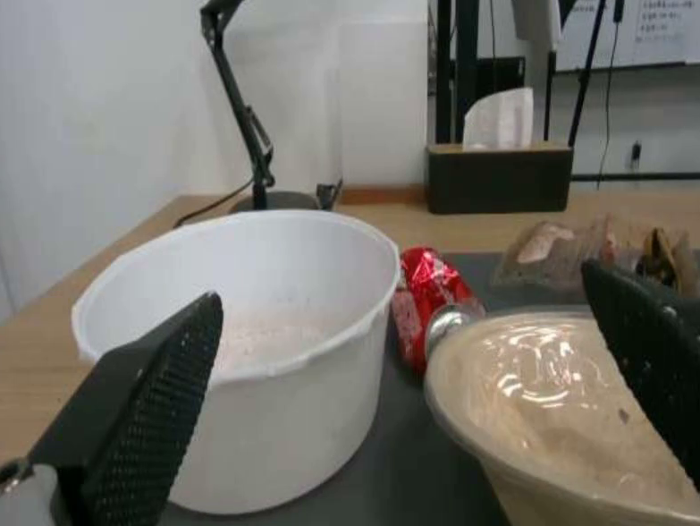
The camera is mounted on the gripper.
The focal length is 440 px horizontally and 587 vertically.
Give me the range from the camera to the surface at [662, 30]. Answer in meters. 2.304 m
How far is the shallow beige bowl near [560, 427] to the large white bowl near [247, 328] in meters? 0.281 m
Say which is nearer to the lens: the large white bowl near [247, 328] or the shallow beige bowl near [560, 427]. The shallow beige bowl
The surface at [553, 227] is how far from the camera in meters? 0.582 m
Can you measure the surface at [319, 132] to the surface at [553, 227] in meters? 0.431 m
farther from camera: the surface at [575, 366] or the surface at [554, 517]? The surface at [575, 366]
Depth reading at the surface at [101, 464] in meters? 0.072 m
How far does the surface at [319, 132] lie from the point of view of this shot in meters? 0.820 m
